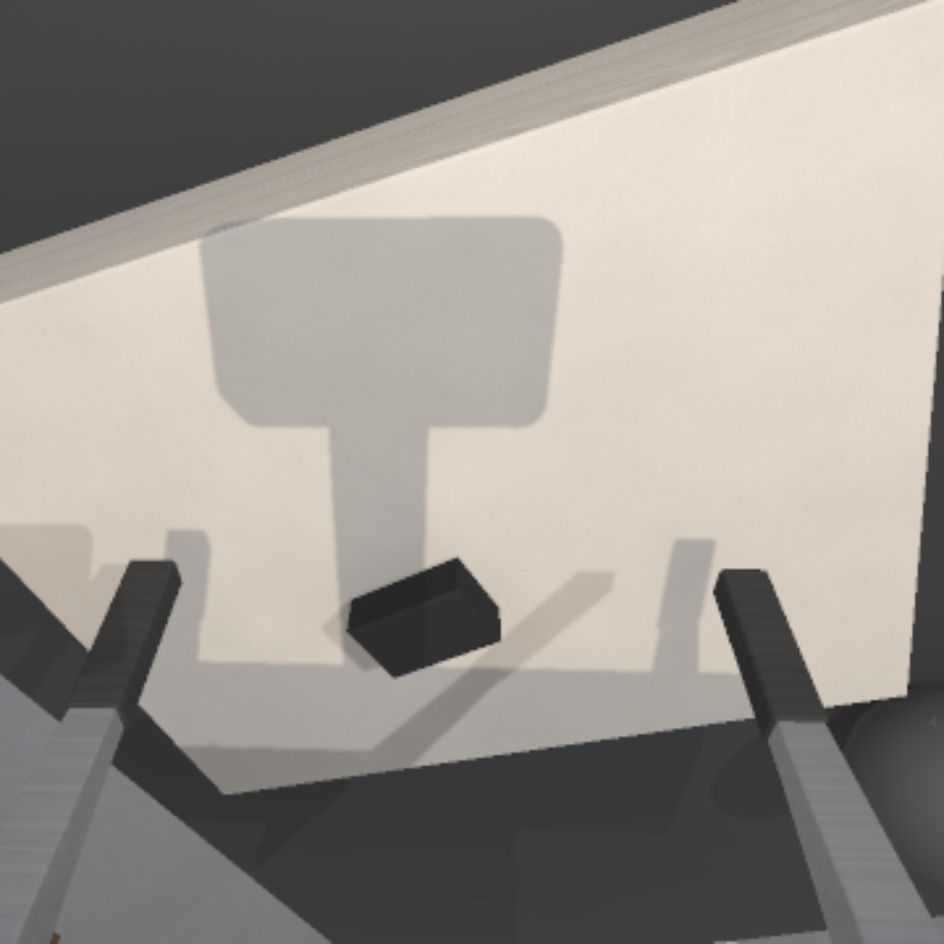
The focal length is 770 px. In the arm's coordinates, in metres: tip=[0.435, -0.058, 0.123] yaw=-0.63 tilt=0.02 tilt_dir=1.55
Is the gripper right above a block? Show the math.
Block: at (426, 620)
Where the gripper would land: (448, 484)
Offset right in the picture ≈ -0.005 m
Offset up in the picture ≈ -0.031 m
Picture right, in the arm's axes = (cos(yaw), sin(yaw)) = (cos(-0.63), sin(-0.63)) = (0.808, -0.589)
Picture up, in the arm's axes = (-sin(yaw), cos(yaw)) = (0.589, 0.808)
Move = offset right * picture right + offset up * picture up = -0.005 * (0.808, -0.589) + (-0.031) * (0.589, 0.808) = (-0.022, -0.022) m
New position = tip + move = (0.435, -0.058) + (-0.022, -0.022) = (0.413, -0.080) m
Length of the move = sqrt((-0.022)^2 + (-0.022)^2) = 0.031 m
Lined up (within 0.02 m)? 0.031 >= 0.02, so no
